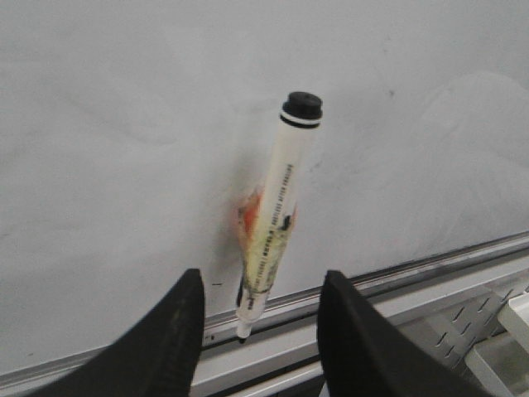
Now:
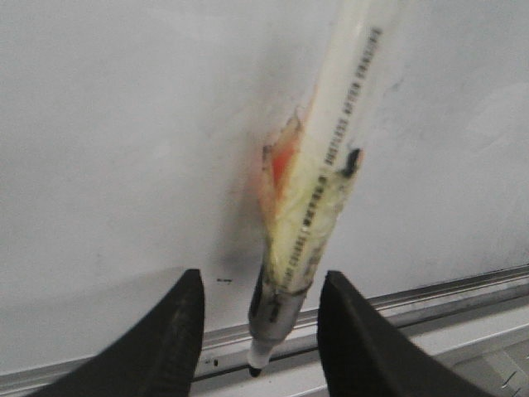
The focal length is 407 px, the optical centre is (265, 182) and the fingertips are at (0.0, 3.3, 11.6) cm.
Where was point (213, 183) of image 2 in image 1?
[210, 230]
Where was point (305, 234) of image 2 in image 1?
[264, 260]
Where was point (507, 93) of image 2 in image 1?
[391, 157]
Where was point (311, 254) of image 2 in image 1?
[269, 270]
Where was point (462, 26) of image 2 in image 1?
[354, 129]
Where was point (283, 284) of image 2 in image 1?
[255, 287]
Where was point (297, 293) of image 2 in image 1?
[263, 292]
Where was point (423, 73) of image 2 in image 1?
[334, 156]
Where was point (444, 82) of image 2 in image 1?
[348, 158]
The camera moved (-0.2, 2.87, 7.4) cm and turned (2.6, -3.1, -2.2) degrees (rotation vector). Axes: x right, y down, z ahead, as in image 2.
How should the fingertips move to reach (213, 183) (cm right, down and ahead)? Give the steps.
Same point in image 1: (210, 230)
Lens distortion: small
Corrected for the turn = (210, 230) rotated by (-2.6, 3.1, 2.2) degrees = (230, 247)
Shift in y = 247 − 183 = 64 px
Pixels from centre = 247 − 182 = 65 px
Depth = (focal length × move down − pixels from centre × move ahead) / shift = (407 × 2.87 − 65 × 7.4) / 64 = (1168.09 − 481) / 64 = 687.09 / 64 = 10.7 cm
Right of the camera = (x − centre x) × depth / focal length = (213 − 265) × 10.7 / 407 = -1.4 cm
Down from the camera = (y − centre y) × depth / focal length = (183 − 182) × 10.7 / 407 = 0.0 cm
Offset = (right, down, depth) − fingertips = (-1.4, 0.0, 10.7) − (0.0, 3.3, 11.6) = (-1.4, -3.3, -0.9) cm
Would closing now pinch that exact spot? no
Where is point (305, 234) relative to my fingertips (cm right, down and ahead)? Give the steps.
Same point in image 1: (264, 260)
Lens distortion: small
Corrected for the turn = (264, 260) rotated by (-2.6, 3.1, 2.2) degrees = (283, 280)
Shift in y = 280 − 234 = 46 px
Pixels from centre = 280 − 182 = 98 px
Depth = (focal length × move down − pixels from centre × move ahead) / shift = (407 × 2.87 − 98 × 7.4) / 46 = (1168.09 − 725.2) / 46 = 442.89 / 46 = 9.6 cm
Right of the camera = (x − centre x) × depth / focal length = (305 − 265) × 9.6 / 407 = 0.9 cm
Down from the camera = (y − centre y) × depth / focal length = (234 − 182) × 9.6 / 407 = 1.2 cm
Offset = (right, down, depth) − fingertips = (0.9, 1.2, 9.6) − (0.0, 3.3, 11.6) = (0.9, -2.1, -2.0) cm
Would closing now pinch that exact spot? no
